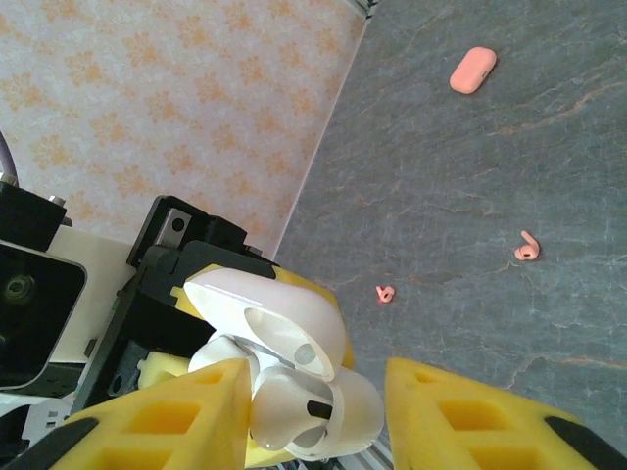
Out of point 372,379 and point 75,404, closest to the camera is point 75,404.
Point 318,318 appears at a camera distance of 8.8 centimeters.
Point 153,315 has a depth from the camera of 15.1 centimeters.
Between point 153,315 and point 318,318, the distance is 9.1 centimeters.
Point 372,379 and point 148,88 sit about 59.0 centimeters from each other.
In this image, the depth of point 148,88 is roughly 65.5 centimeters.
Point 351,156 and point 75,404 are 58.1 centimeters apart.
The scene depth at point 351,156 is 67.0 centimeters.
